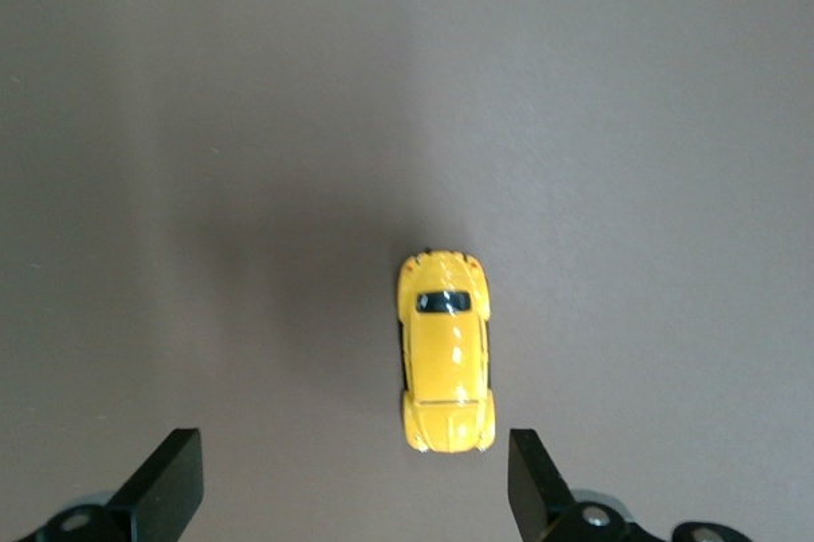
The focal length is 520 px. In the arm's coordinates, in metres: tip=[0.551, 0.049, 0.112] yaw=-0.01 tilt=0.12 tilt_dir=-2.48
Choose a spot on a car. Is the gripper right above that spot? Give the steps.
Car: at (444, 349)
Spot straight below the gripper: (390, 320)
Offset right in the picture ≈ 0.029 m
Offset up in the picture ≈ -0.004 m
Picture right, in the arm's axes = (cos(yaw), sin(yaw)) = (cos(-0.01), sin(-0.01)) = (1.000, -0.010)
Picture up, in the arm's axes = (-sin(yaw), cos(yaw)) = (0.010, 1.000)
Move = offset right × picture right + offset up × picture up = 0.029 × (1.000, -0.010) + (-0.004) × (0.010, 1.000) = (0.029, -0.004) m
New position = tip + move = (0.551, 0.049) + (0.029, -0.004) = (0.580, 0.045) m
Length of the move = √(0.029² + (-0.004)²) = 0.029 m
Lined up (within 0.02 m)? 0.029 ≥ 0.02, so no
